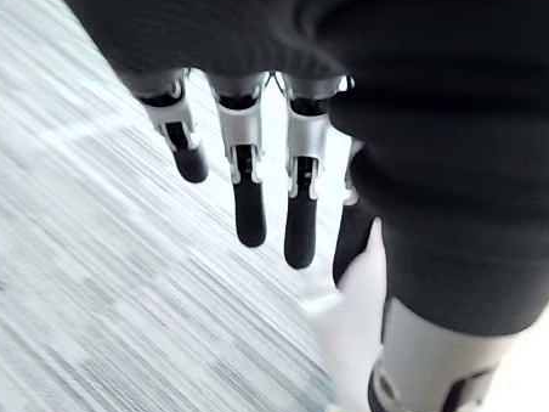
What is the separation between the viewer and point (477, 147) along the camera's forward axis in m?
0.064

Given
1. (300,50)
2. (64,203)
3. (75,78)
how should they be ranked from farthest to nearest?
(75,78) > (64,203) > (300,50)

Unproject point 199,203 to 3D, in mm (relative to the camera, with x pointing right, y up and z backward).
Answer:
(-196, 4, -962)

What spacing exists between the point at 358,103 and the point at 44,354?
696mm

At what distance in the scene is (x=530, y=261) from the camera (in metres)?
0.073

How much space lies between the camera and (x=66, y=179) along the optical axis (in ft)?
2.802

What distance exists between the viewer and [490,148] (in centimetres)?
6.4

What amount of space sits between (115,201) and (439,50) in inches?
35.17

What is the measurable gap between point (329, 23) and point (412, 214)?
42mm

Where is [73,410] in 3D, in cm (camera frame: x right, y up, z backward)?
(-30.6, -31.2, -55.1)

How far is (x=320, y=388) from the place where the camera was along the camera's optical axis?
72.8cm

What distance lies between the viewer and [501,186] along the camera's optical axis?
6.6 cm

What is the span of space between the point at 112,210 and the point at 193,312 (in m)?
0.305

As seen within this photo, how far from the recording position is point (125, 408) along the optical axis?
22.71 inches

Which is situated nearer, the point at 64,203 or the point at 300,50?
the point at 300,50

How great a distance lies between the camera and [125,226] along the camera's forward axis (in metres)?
0.823

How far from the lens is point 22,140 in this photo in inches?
34.84

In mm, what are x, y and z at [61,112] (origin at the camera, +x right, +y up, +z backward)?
(-562, 244, -1003)

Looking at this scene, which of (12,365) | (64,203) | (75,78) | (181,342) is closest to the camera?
(12,365)

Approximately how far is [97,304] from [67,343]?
0.275 ft

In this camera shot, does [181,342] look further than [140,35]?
Yes

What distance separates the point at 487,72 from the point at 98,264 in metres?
0.793

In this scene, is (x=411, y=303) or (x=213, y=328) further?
(x=213, y=328)
